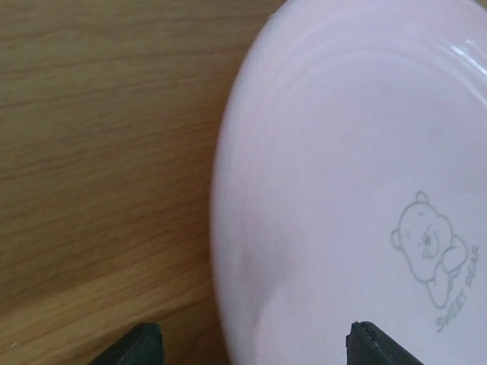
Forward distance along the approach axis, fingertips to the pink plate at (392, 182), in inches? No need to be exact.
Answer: about 2in
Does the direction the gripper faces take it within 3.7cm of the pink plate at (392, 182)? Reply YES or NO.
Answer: NO
